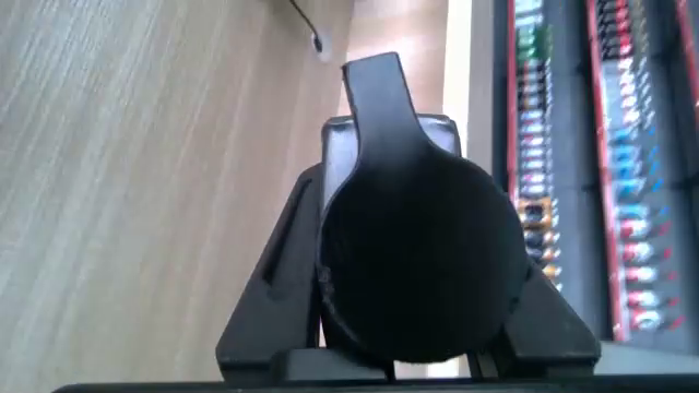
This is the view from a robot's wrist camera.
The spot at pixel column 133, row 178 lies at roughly 0.322 metres from the camera.
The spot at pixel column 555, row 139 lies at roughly 0.737 metres from the camera.
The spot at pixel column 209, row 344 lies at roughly 0.401 metres from the camera.
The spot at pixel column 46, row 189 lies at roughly 0.263 metres from the camera.
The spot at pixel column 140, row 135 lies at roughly 0.328 metres from the camera.
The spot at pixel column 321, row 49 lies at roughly 0.606 metres from the camera.
